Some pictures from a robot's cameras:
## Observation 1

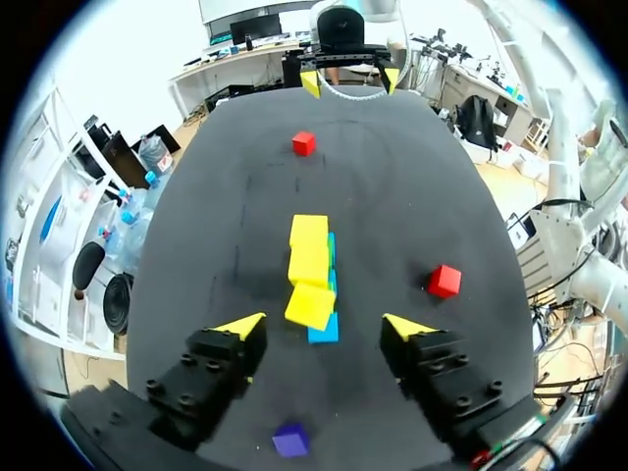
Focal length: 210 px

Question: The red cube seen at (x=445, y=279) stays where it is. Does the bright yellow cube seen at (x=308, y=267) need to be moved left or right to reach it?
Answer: right

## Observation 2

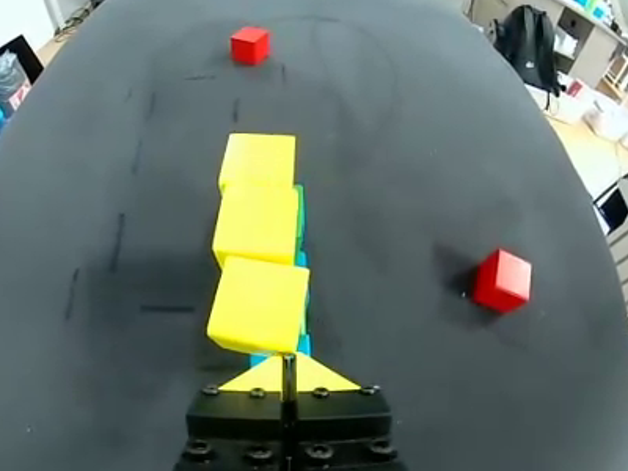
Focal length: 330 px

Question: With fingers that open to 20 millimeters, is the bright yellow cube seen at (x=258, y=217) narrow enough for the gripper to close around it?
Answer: no

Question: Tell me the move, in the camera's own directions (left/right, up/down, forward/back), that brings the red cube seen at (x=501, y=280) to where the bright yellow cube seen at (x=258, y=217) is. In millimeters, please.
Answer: left 149 millimeters; up 37 millimeters; back 52 millimeters

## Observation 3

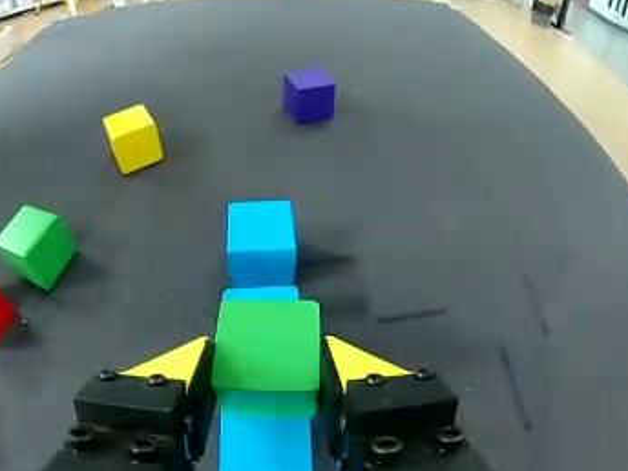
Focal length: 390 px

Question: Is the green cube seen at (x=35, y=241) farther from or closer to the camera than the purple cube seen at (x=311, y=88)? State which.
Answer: closer

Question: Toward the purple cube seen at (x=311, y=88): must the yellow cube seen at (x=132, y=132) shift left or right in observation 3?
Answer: right

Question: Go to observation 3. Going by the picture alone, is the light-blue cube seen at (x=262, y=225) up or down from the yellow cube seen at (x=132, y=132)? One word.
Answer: down

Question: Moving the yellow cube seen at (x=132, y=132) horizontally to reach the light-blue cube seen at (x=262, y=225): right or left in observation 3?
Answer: right

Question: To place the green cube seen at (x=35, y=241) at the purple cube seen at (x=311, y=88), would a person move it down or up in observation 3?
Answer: up

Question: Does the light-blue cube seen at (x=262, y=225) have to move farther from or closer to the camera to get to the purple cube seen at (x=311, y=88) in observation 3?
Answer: farther

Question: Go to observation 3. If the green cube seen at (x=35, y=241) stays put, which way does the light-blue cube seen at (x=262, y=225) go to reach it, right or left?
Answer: left

